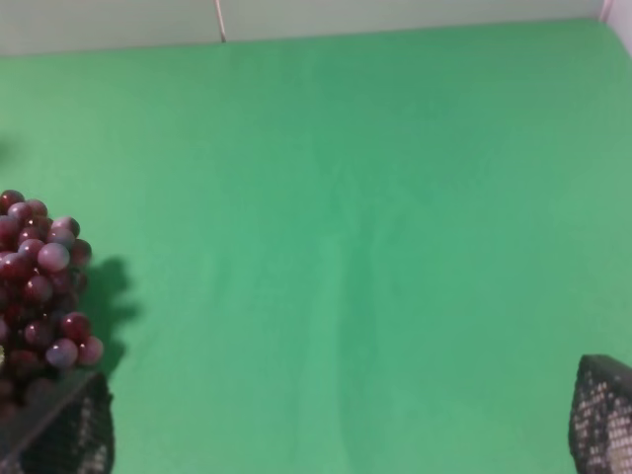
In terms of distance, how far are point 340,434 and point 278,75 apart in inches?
14.64

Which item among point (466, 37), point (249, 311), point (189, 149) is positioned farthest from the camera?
point (466, 37)

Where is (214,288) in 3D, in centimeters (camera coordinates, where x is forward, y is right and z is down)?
(42.6, -7.1, 3.5)

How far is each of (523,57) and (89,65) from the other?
439 millimetres

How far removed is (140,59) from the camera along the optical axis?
0.62 metres

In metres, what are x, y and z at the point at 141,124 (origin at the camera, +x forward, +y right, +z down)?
(0.554, -0.160, -0.107)

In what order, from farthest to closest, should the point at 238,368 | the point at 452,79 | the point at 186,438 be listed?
1. the point at 452,79
2. the point at 238,368
3. the point at 186,438

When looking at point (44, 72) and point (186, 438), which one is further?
point (44, 72)

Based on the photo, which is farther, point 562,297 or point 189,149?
point 189,149

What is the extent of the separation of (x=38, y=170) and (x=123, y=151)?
7.3cm

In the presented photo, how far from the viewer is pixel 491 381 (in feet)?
1.21

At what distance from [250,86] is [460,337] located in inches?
12.96

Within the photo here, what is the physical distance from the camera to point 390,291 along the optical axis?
417 mm

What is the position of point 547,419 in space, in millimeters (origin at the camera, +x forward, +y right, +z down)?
(354, 137, 105)

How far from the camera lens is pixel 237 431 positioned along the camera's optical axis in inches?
14.04

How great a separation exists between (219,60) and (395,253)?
30.5 centimetres

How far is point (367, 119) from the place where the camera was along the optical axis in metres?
0.54

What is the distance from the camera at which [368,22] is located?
0.62 m

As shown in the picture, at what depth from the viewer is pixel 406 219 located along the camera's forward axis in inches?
18.16

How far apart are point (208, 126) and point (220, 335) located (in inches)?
8.87

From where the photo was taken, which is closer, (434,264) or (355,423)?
(355,423)

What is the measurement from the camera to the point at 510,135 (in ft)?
1.70

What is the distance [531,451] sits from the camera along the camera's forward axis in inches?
13.45
